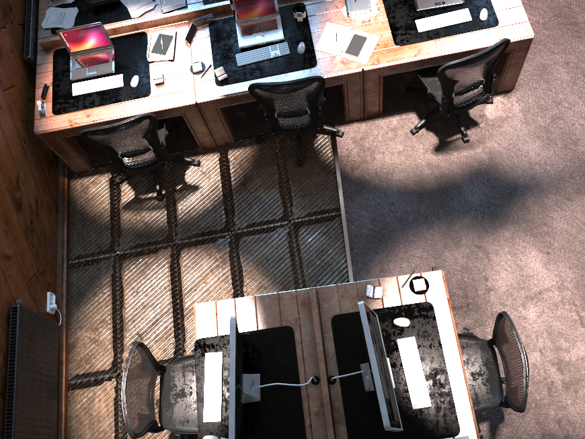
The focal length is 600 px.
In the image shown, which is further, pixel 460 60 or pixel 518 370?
pixel 460 60

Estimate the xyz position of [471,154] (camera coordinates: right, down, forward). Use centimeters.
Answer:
(155, -56, 515)

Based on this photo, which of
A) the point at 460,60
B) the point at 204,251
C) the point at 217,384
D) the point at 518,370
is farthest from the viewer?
the point at 204,251

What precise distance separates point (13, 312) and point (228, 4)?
299 centimetres

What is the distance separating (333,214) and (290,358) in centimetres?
155

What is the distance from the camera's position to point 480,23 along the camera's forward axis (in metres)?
4.76

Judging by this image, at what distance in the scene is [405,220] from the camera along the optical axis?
197 inches

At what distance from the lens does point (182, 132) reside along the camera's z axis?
18.4 ft

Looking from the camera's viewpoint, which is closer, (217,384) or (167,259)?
(217,384)

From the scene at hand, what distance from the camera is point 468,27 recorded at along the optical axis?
15.6 ft

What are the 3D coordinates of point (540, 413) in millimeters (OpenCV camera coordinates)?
(1785, 1399, 4320)

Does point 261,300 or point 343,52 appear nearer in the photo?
point 261,300

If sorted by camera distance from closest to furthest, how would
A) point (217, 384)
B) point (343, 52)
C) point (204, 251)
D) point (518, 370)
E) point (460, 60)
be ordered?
point (518, 370)
point (217, 384)
point (460, 60)
point (343, 52)
point (204, 251)

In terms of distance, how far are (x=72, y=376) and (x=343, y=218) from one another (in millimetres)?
2557

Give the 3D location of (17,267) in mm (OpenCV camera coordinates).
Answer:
(-2070, 358, 4499)

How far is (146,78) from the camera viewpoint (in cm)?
496

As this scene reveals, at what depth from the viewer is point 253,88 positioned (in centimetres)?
449

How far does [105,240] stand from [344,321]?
2426 millimetres

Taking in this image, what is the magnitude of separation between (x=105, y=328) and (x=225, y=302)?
140cm

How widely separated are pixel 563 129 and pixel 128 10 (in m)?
3.94

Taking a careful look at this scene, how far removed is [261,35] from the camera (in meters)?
4.93

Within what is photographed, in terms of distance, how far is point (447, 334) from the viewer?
12.8 feet

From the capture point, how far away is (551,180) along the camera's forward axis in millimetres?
4963
